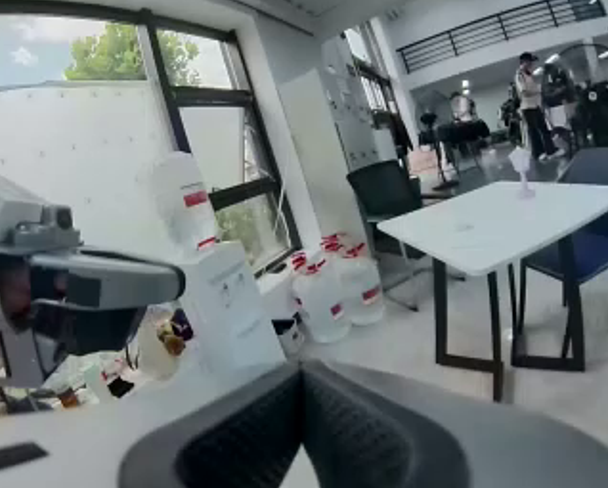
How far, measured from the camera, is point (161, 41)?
1.74m

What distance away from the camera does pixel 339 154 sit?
2.23m

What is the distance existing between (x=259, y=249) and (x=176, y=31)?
6.479ft

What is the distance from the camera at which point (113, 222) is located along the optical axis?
1483mm

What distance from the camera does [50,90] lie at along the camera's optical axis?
1.17 meters

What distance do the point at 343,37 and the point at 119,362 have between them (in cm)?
489.9

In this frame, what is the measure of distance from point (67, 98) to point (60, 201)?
616mm

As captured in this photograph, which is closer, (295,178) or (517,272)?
(517,272)

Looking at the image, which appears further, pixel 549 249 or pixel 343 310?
pixel 343 310

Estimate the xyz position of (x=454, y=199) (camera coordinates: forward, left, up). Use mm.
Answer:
(1238, -697, 196)

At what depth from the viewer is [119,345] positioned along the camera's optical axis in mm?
211

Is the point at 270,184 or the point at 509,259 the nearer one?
the point at 509,259

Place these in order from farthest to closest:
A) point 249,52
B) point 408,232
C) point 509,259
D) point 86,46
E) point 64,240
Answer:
1. point 249,52
2. point 86,46
3. point 408,232
4. point 509,259
5. point 64,240

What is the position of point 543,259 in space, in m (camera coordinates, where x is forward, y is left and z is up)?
(1.040, -1.036, -0.086)

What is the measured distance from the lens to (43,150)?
1.16 m

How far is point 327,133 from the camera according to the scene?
221.8 centimetres

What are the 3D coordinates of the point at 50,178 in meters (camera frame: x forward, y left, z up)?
(1.203, 1.341, 0.316)

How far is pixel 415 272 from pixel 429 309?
0.59 metres

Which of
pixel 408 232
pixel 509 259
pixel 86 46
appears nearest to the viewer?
pixel 509 259

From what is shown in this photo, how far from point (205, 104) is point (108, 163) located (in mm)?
959

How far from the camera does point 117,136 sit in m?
1.51

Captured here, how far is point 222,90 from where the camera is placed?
7.157ft

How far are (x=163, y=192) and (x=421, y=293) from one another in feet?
5.90
